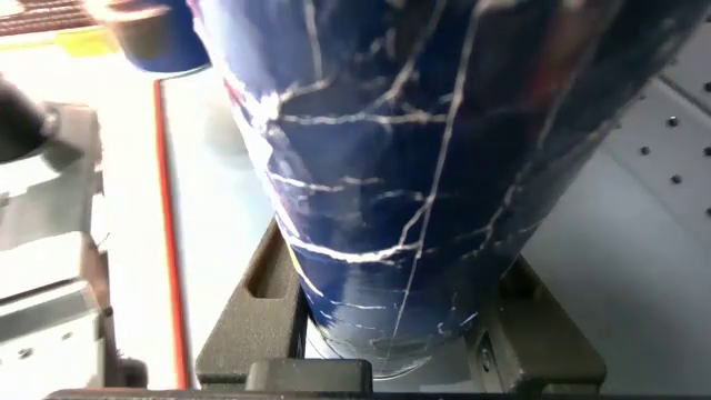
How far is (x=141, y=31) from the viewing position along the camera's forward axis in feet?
0.601

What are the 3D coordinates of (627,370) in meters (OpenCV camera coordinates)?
(0.135, 0.085, 0.181)

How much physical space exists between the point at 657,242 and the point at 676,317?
0.148ft

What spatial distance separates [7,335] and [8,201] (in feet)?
0.468

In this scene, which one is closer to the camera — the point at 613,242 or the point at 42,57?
the point at 613,242

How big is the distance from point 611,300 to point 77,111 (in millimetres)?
562

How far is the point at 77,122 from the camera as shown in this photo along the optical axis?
16.86 inches

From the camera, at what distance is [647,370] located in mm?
181

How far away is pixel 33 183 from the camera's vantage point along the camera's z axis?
0.381 metres

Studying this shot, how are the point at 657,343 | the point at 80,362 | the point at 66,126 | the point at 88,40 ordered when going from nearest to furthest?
the point at 657,343 < the point at 80,362 < the point at 66,126 < the point at 88,40

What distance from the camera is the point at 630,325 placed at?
0.632 ft

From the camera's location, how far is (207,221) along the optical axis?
0.229 meters

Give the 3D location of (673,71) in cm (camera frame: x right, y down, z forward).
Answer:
(18.7, -7.6, 21.4)

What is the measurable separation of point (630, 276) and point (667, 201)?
2.44 inches

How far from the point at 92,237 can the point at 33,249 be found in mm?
47

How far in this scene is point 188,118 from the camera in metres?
0.279

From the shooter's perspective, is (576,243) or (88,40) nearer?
(576,243)

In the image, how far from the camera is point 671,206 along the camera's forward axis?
227mm

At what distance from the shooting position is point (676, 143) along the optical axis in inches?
8.66

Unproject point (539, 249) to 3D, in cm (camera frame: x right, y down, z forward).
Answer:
(10.9, 3.0, 21.8)

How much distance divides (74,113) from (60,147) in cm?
6.0

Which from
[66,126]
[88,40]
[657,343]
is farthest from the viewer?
[88,40]

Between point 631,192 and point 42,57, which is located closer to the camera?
point 631,192
